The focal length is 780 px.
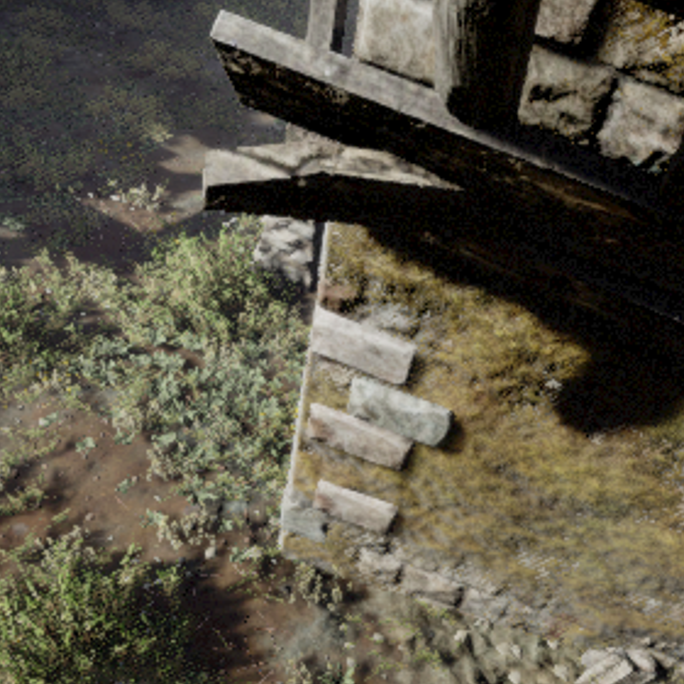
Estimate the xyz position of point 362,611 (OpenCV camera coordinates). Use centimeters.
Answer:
(24, 239, 693)

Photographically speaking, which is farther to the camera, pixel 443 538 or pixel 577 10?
pixel 443 538

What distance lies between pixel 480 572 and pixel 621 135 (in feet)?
13.3

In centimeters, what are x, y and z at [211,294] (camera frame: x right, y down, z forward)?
(-143, -55, 1001)

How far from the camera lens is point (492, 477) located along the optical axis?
5.59 m

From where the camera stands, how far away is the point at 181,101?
13.8 m

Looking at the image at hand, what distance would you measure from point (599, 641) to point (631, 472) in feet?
7.39

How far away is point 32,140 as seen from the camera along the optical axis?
40.6 ft

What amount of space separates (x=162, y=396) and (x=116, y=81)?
7.31m

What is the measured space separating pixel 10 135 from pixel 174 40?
4.19 metres

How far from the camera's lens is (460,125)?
107 inches

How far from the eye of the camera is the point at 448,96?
2610 mm

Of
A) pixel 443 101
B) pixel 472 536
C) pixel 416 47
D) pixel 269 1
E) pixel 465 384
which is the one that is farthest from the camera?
pixel 269 1

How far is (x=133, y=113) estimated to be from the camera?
43.6 feet

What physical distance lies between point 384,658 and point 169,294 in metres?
4.96

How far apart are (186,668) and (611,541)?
3524 millimetres

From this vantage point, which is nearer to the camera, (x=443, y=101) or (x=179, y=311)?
(x=443, y=101)

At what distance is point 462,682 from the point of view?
21.2 feet

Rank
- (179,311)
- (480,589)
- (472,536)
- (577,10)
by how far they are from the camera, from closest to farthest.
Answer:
(577,10) < (472,536) < (480,589) < (179,311)

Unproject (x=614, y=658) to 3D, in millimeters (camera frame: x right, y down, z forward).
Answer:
(2337, 2716, 6251)

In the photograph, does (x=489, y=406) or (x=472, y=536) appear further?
(x=472, y=536)

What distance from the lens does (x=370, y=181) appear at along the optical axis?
10.1 feet

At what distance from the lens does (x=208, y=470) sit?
7.98m
